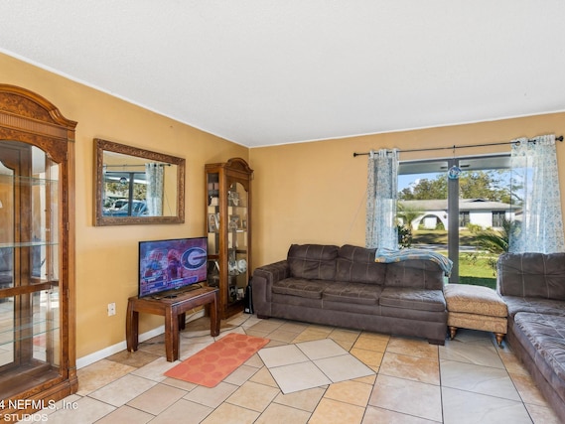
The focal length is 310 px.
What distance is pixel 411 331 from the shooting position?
10.4 feet

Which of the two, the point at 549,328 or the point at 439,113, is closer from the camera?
the point at 549,328

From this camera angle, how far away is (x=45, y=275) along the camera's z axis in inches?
89.5

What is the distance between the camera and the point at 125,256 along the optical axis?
307cm

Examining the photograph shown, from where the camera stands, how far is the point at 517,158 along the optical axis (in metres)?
3.52

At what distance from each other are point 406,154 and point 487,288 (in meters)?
1.86

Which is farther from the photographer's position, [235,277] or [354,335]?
[235,277]

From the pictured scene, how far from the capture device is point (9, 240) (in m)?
2.13

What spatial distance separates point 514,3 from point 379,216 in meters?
2.69

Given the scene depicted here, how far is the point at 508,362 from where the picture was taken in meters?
2.67

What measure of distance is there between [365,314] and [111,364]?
2495 mm

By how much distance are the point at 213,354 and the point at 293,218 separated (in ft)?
7.78

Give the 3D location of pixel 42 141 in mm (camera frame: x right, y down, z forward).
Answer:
(-1658, -487, 2156)

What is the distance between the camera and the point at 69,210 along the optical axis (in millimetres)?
2306

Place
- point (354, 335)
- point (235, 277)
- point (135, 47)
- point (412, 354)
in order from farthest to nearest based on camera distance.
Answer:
point (235, 277)
point (354, 335)
point (412, 354)
point (135, 47)

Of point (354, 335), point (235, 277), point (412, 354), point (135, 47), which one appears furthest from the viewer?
point (235, 277)

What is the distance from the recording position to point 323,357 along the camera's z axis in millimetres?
2840

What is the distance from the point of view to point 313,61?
7.63 ft

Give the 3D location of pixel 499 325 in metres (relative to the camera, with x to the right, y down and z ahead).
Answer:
(2.12, 1.10, 2.99)

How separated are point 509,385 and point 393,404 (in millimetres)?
974

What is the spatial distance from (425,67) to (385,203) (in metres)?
1.97

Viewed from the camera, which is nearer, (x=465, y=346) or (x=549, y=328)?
(x=549, y=328)

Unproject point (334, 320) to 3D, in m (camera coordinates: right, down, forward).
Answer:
(0.59, 1.23, 3.51)
